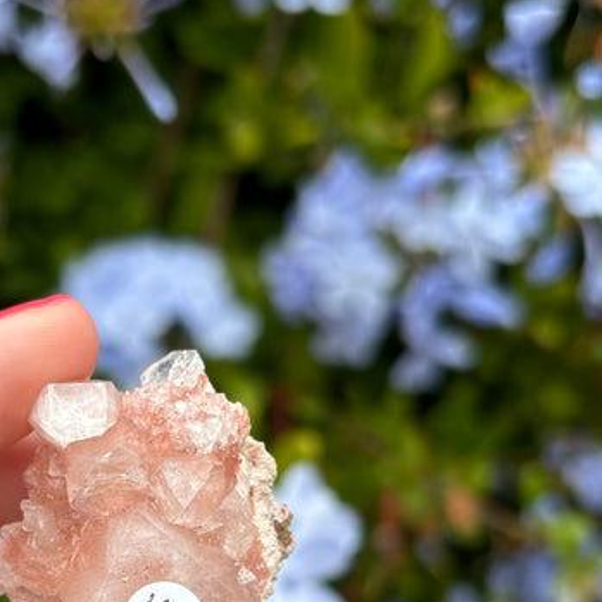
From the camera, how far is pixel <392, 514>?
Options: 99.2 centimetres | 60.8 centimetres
60.8 centimetres
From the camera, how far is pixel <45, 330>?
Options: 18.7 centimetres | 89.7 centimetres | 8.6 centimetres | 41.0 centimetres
41.0 centimetres
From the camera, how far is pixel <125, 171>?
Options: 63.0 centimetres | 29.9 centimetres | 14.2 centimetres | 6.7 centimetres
63.0 centimetres
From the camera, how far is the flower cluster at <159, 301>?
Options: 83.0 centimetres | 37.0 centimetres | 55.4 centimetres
55.4 centimetres
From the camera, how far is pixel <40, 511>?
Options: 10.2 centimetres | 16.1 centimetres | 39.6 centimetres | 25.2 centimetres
39.6 centimetres
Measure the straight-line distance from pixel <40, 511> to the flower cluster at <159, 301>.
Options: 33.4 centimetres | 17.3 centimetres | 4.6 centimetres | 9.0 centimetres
17.3 centimetres
